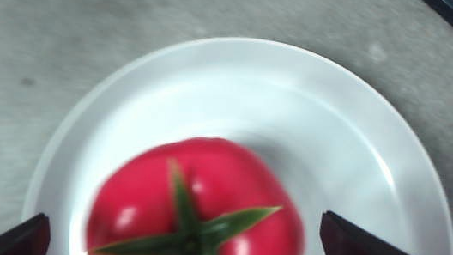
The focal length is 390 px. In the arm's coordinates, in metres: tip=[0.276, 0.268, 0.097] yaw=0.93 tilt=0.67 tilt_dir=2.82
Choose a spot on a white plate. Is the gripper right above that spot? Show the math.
White plate: at (345, 154)
Spot straight below the gripper: (188, 224)
Error right in the image ≈ 0.058 m
Error up in the image ≈ 0.034 m
Image right, in the arm's axes = (cos(yaw), sin(yaw)) = (cos(0.93), sin(0.93)) = (0.598, 0.802)
Image up, in the arm's axes = (-sin(yaw), cos(yaw)) = (-0.802, 0.598)
Move = error right × image right + error up × image up = 0.058 × (0.598, 0.802) + 0.034 × (-0.802, 0.598) = (0.007, 0.067) m
New position = tip + move = (0.276, 0.268) + (0.007, 0.067) = (0.283, 0.335) m
Distance to move = √(0.007² + 0.067²) = 0.067 m
Lined up (within 0.02 m)? 0.067 ≥ 0.02, so no
